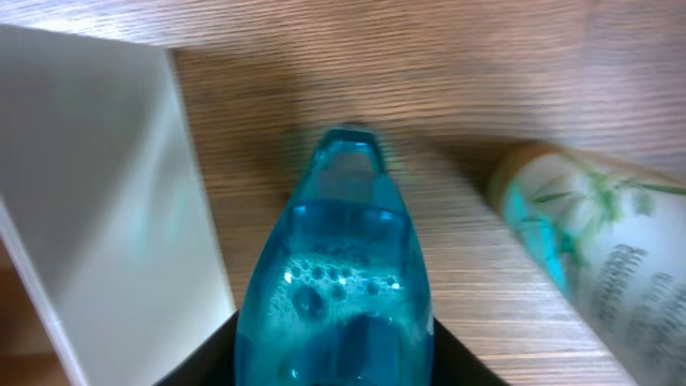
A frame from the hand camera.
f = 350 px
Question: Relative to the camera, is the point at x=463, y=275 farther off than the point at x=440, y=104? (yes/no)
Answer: yes

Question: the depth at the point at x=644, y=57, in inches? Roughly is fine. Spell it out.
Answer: six inches

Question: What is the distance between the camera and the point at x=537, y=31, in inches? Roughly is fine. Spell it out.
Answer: six inches

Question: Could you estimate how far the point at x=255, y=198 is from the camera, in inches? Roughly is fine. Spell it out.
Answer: eight inches

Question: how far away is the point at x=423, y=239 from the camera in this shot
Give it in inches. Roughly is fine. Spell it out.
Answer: eight inches

